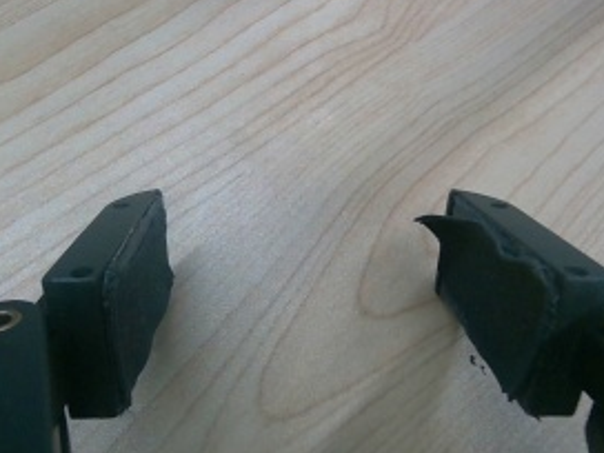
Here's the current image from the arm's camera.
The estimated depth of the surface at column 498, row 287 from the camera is 8.0 centimetres.
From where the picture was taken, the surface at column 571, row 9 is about 15.7 centimetres away.
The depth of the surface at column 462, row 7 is 15.5 centimetres.
